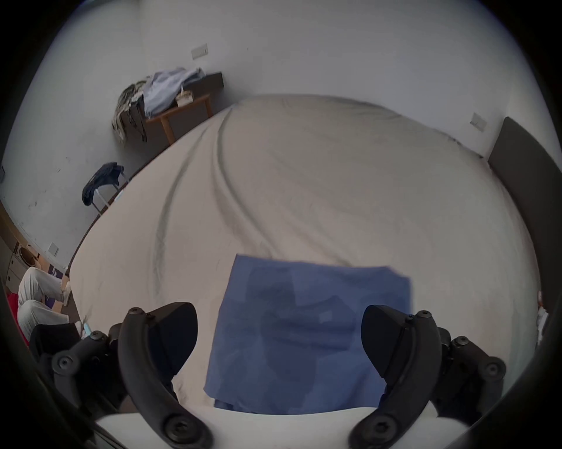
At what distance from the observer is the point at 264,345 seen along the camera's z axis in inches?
6.65

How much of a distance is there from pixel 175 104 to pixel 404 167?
110.7 cm

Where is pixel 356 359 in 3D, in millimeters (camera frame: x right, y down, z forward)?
(92, 165, 148)

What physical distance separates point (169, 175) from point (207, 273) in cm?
34.5

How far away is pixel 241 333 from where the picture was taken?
179mm

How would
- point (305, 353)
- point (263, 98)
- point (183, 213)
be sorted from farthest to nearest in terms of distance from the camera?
point (263, 98)
point (183, 213)
point (305, 353)

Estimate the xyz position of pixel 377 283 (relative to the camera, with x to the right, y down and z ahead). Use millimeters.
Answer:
(141, 86, 210)

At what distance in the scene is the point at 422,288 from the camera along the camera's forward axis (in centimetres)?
19.5

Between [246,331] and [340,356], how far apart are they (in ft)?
0.401

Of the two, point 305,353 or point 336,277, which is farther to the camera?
point 336,277

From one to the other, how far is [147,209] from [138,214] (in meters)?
0.034

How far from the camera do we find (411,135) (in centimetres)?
54.2

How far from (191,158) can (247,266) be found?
40.2 centimetres

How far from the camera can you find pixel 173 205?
32.5cm

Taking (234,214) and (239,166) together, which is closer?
(234,214)

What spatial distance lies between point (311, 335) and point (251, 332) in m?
0.075

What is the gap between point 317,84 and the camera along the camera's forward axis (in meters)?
0.834

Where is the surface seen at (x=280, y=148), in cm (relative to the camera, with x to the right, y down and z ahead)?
(-0.3, -21.2, 43.0)

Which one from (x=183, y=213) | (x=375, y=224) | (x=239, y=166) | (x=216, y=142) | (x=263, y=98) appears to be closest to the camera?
(x=375, y=224)

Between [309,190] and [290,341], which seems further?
[309,190]

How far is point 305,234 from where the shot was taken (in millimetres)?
267

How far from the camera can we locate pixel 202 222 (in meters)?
0.290

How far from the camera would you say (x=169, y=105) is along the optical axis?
62.3 cm
